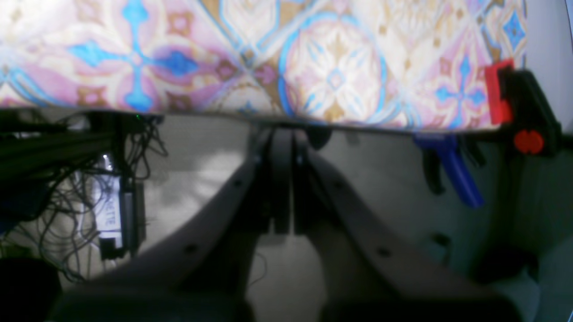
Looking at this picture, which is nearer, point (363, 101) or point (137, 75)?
point (137, 75)

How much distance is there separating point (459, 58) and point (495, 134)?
93 millimetres

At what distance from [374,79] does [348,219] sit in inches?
5.95

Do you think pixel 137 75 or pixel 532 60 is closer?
pixel 137 75

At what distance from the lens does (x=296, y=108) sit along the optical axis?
17.2 centimetres

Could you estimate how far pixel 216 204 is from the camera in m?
0.075

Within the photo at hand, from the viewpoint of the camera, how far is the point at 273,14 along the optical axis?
158mm

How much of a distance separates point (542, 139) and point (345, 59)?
0.632ft

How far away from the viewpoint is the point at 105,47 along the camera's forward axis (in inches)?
5.11

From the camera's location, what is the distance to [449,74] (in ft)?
0.681

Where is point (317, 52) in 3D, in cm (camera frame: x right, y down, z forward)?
(2.1, -7.5, 17.0)

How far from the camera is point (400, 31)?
18.9cm

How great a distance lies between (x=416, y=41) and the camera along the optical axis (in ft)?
0.638

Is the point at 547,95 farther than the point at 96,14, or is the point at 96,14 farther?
the point at 547,95

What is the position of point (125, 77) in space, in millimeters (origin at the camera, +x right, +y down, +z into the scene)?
(-90, -47, 135)

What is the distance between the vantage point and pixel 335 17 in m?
0.171

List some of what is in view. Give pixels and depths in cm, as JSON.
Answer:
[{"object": "red clamp", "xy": [506, 93], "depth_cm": 21.8}]

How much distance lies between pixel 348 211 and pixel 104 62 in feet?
0.482
